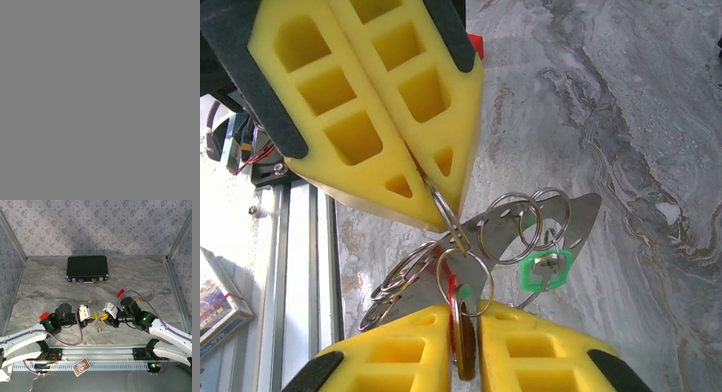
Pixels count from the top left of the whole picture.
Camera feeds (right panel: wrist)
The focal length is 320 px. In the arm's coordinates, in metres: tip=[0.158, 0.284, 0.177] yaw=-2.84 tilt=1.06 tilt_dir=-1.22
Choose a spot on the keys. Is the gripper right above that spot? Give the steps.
Keys: at (546, 272)
Going straight down, the gripper lands at: (465, 316)
Error right in the image ≈ 0.031 m
Error up in the image ≈ 0.025 m
Image right, in the arm's axes = (cos(yaw), sin(yaw)) = (cos(-2.84), sin(-2.84)) = (-0.955, -0.297)
Image up, in the arm's axes = (-sin(yaw), cos(yaw)) = (0.297, -0.955)
Move = error right × image right + error up × image up = 0.031 × (-0.955, -0.297) + 0.025 × (0.297, -0.955) = (-0.022, -0.033) m
Goal = tip + move = (0.158, 0.284) + (-0.022, -0.033) = (0.136, 0.251) m
Length of the move = √((-0.022)² + (-0.033)²) = 0.040 m
Lined up (within 0.02 m)? 0.040 ≥ 0.02, so no
